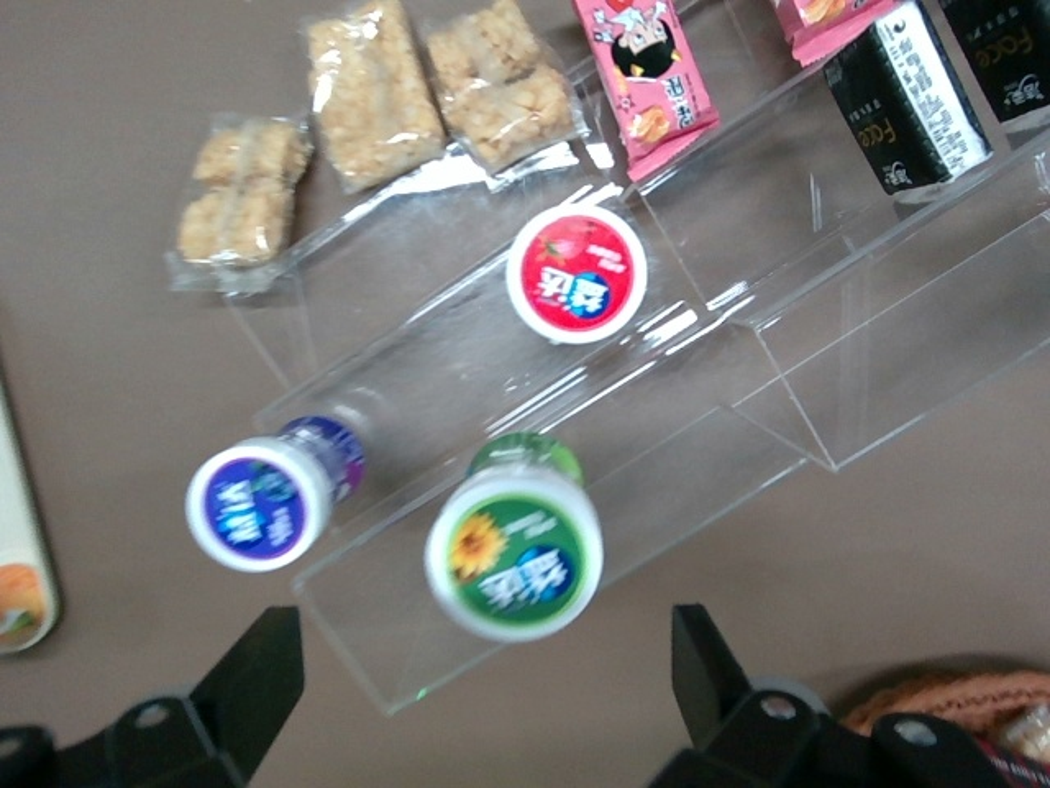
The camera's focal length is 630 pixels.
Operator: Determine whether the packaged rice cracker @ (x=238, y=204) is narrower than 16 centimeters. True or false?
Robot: True
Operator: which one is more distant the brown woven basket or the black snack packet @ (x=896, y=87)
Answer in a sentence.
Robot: That's the brown woven basket.
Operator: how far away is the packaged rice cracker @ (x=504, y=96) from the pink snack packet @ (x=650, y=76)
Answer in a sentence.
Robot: They're about 8.1 centimeters apart.
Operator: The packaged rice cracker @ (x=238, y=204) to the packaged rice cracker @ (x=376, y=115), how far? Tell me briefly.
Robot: Somewhere around 9.8 centimeters.
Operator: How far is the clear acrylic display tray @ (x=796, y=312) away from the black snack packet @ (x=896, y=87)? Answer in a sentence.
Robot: They're about 17.0 centimeters apart.
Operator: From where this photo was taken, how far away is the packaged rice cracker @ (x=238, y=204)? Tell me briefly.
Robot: 37.5 centimeters.
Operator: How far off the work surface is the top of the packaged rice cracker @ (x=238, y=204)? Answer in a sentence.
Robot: Its top is 4.8 centimeters up.
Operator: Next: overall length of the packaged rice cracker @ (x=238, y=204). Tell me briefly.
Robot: Looks like 11.1 centimeters.
